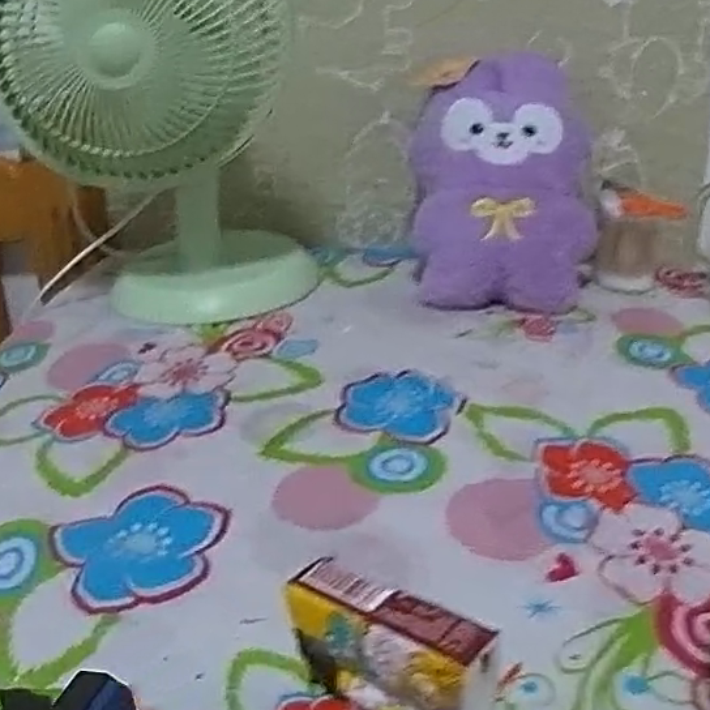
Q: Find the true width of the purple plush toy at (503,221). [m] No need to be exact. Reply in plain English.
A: The width across the purple plush toy at (503,221) works out to 0.13 m.
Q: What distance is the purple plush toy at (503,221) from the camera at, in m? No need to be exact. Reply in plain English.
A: The purple plush toy at (503,221) appears at a camera distance of 0.56 m.
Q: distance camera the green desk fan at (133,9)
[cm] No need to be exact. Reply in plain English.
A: The green desk fan at (133,9) is at a depth of 41 cm.
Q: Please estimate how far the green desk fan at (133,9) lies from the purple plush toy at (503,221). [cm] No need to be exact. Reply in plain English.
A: The direct distance between the green desk fan at (133,9) and the purple plush toy at (503,221) works out to 30 cm.
